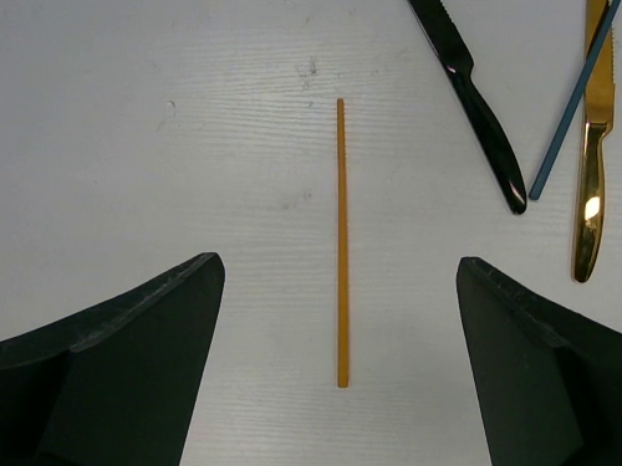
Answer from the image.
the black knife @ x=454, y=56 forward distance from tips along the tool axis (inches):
8
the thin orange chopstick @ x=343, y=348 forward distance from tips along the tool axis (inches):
2
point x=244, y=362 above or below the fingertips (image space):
below
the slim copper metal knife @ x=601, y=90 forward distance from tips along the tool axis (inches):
7
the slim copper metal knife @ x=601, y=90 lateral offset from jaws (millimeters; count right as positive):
164
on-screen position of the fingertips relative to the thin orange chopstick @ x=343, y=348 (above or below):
above
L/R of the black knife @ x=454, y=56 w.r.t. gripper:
right
